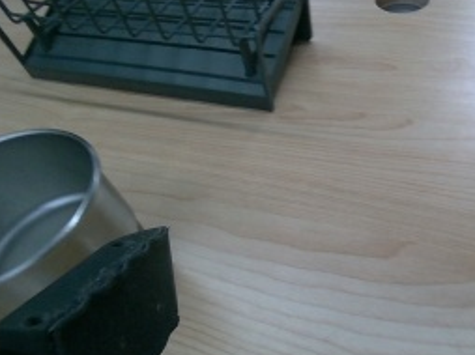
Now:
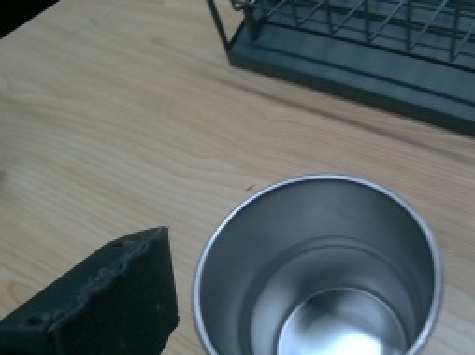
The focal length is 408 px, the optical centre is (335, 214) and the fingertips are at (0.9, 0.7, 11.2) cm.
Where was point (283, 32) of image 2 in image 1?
[75, 41]
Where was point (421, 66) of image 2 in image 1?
[194, 54]
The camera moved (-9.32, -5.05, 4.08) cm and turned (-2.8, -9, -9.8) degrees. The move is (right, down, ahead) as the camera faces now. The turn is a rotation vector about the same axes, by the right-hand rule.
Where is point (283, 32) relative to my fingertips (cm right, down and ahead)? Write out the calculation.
Match in image 1: (75, 41)
Lens distortion: small
Corrected for the turn = (75, 41) rotated by (2.8, 9, 9.8) degrees = (184, -3)
Shift in x = 184 − 283 = -99 px
Pixels from centre = 184 − 335 = -151 px
Depth = (focal length × move right − pixels from centre × move ahead) ÷ shift = (408 × (-9.32) − (-151) × 4.08) ÷ (-99) = (-3802.56 − (-616.08)) ÷ (-99) = -3186.48 ÷ (-99) = 32.2 cm
Right of the camera = (x − centre x) × depth ÷ focal length = (283 − 335) × 32.2 ÷ 408 = -4.1 cm
Down from the camera = (y − centre y) × depth ÷ focal length = (32 − 214) × 32.2 ÷ 408 = -14.4 cm
Offset = (right, down, depth) − fingertips = (-4.1, -14.4, 32.2) − (0.9, 0.7, 11.2) = (-5.0, -15.1, 21.0) cm
Between the fingers? no
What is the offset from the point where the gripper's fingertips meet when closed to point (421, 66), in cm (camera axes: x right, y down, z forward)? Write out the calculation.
Match in image 1: (194, 54)
Lens distortion: small
Corrected for the turn = (194, 54) rotated by (2.8, 9, 9.8) degrees = (290, 21)
Shift in x = 290 − 421 = -131 px
Pixels from centre = 290 − 335 = -45 px
Depth = (focal length × move right − pixels from centre × move ahead) ÷ shift = (408 × (-9.32) − (-45) × 4.08) ÷ (-131) = (-3802.56 − (-183.6)) ÷ (-131) = -3618.96 ÷ (-131) = 27.6 cm
Right of the camera = (x − centre x) × depth ÷ focal length = (421 − 335) × 27.6 ÷ 408 = 5.8 cm
Down from the camera = (y − centre y) × depth ÷ focal length = (66 − 214) × 27.6 ÷ 408 = -10.0 cm
Offset = (right, down, depth) − fingertips = (5.8, -10.0, 27.6) − (0.9, 0.7, 11.2) = (4.9, -10.7, 16.4) cm
Between the fingers? no
